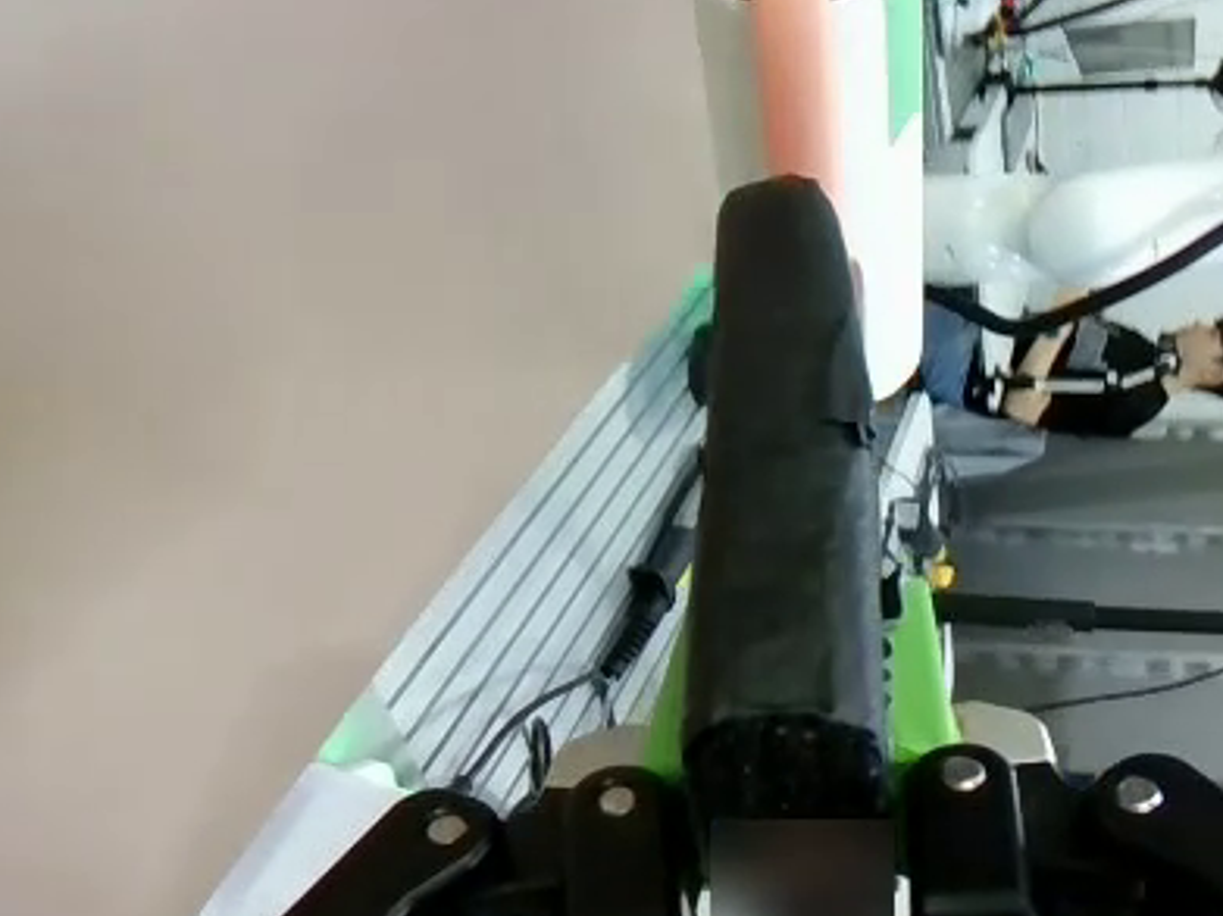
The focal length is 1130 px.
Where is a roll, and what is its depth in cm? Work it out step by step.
Pixel: (814, 98)
Edge pixels: (756, 28), (831, 25)
Apparent size = √((831 - 756)² + (28 - 25)²) = 75 px
Real size ≈ 1.2 cm
Distance = focal length × real size / apparent size = 1130 × 1.2 / 75 = 18.1 cm
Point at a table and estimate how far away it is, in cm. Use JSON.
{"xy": [151, 345], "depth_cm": 30.1}
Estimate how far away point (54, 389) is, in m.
0.27
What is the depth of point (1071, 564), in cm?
394.5
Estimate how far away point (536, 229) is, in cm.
51.1
